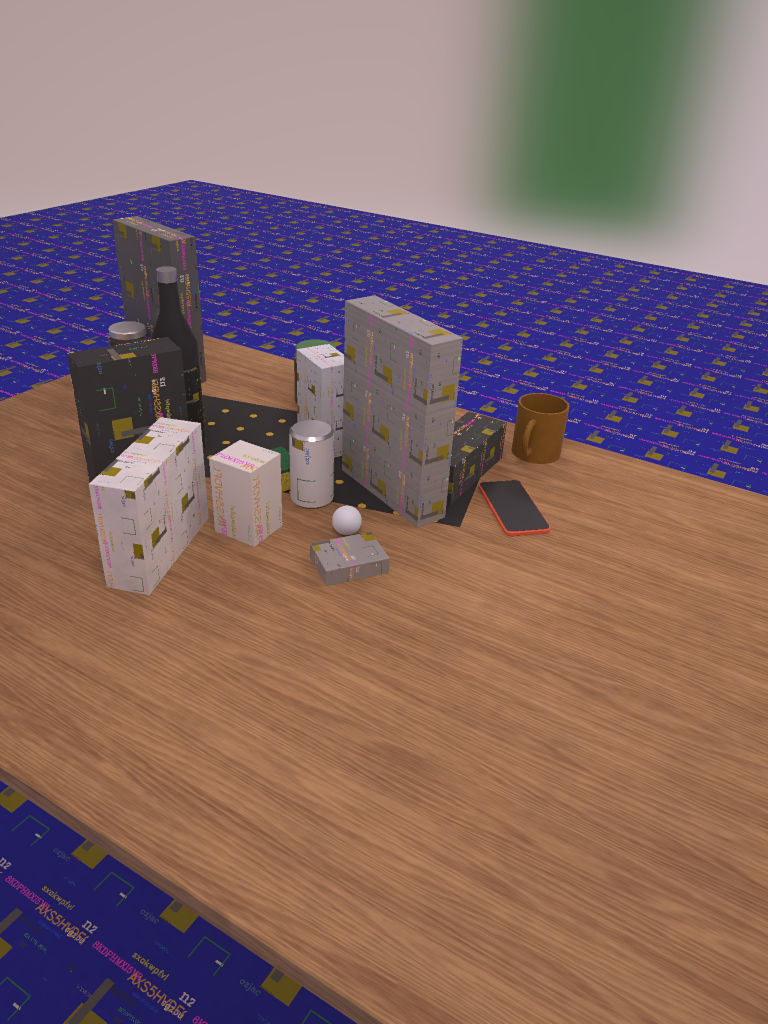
From the viewpoint of this shot, is the box near (x=150, y=504) under 0.68m away? (yes/no) -> No.
What depth would a depth sensor at the camera report for the phone near (x=514, y=508) in meters? Use a full sentence. -> The phone near (x=514, y=508) is at a depth of 1.25m.
What is the distance between the can near (x=311, y=463) and pixel (x=448, y=446), measured point to point in meters? Tell me briefly. -> Straight-line distance, the can near (x=311, y=463) to pixel (x=448, y=446): 0.20m.
Report the depth value at the ball near (x=346, y=520). Report lengths in meters. Use a full sentence. -> The image puts the ball near (x=346, y=520) at a depth of 1.16m.
I want to know how far the can near (x=311, y=463) is from the camera. Report lengths in meters. Use a full sentence. -> The z-distance from the camera to the can near (x=311, y=463) is 1.19m.
